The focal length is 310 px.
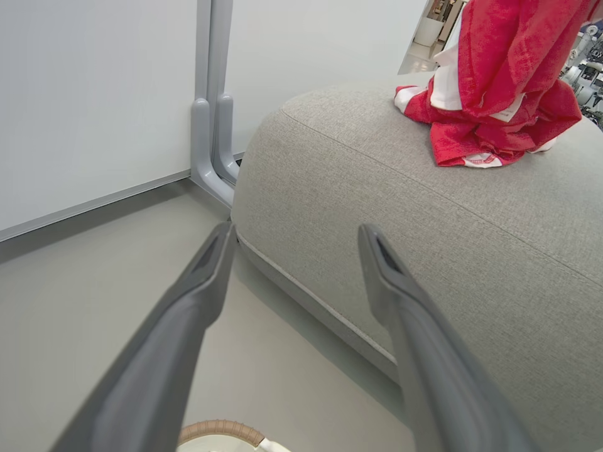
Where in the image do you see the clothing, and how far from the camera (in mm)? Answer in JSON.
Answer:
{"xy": [488, 82], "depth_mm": 312}

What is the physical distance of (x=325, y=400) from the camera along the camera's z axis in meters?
0.455

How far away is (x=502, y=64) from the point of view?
11.68 inches

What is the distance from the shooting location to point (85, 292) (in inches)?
18.86

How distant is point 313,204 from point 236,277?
27.1 cm

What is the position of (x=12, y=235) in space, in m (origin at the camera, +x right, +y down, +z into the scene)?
(-0.449, 0.016, 0.446)

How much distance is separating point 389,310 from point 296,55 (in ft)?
2.616

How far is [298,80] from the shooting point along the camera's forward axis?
0.800 metres

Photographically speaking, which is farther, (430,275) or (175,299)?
(430,275)

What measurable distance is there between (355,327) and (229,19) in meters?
0.573

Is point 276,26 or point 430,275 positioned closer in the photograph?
point 430,275

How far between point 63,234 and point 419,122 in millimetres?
634

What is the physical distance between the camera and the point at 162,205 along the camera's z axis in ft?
2.212

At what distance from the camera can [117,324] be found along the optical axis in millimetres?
454

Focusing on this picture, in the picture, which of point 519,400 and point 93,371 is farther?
point 93,371

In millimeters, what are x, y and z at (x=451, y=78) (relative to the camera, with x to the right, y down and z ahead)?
(167, -163, 337)

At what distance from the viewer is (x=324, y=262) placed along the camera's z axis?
0.402m

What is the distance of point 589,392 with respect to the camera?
28.4 centimetres

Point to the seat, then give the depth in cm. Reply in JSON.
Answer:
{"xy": [450, 251], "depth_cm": 31.3}
